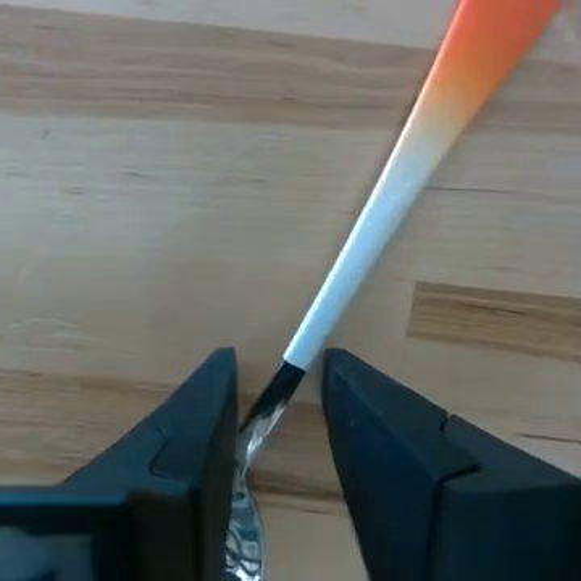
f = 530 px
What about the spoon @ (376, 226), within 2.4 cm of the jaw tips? Nope
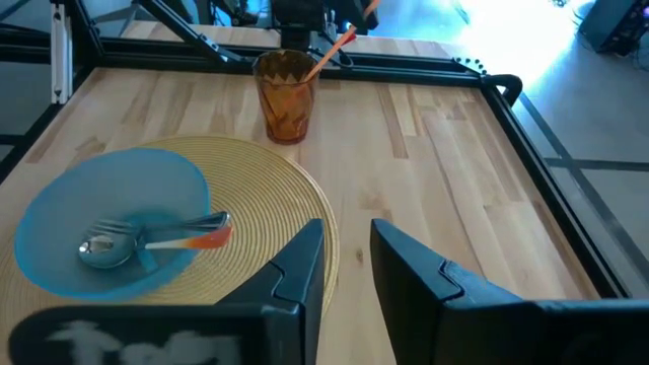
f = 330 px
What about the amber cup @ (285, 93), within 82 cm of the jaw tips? Yep
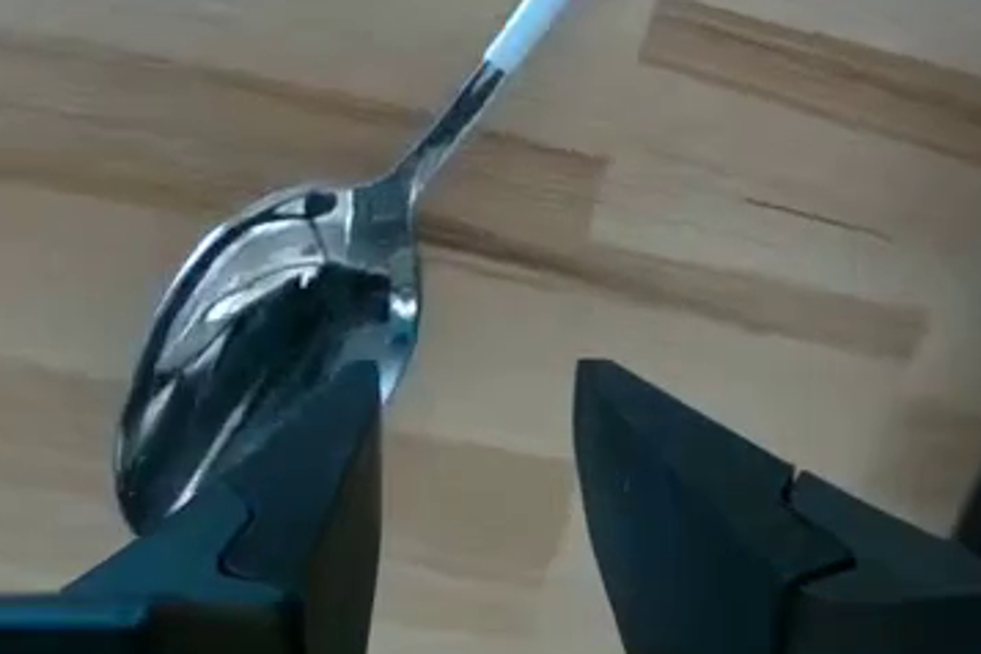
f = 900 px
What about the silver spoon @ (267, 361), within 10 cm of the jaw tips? Yep
